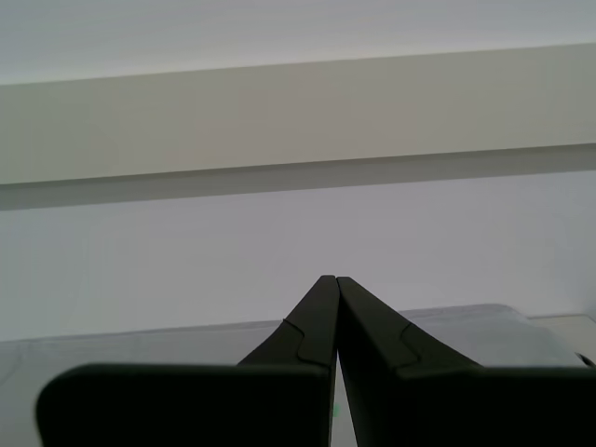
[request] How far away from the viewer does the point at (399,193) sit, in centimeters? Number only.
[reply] 50.4
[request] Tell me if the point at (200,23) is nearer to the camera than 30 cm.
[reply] No.
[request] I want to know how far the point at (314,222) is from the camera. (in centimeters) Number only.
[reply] 52.3
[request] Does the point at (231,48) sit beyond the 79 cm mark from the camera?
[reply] No.
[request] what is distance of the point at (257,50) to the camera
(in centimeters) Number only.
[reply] 42.3
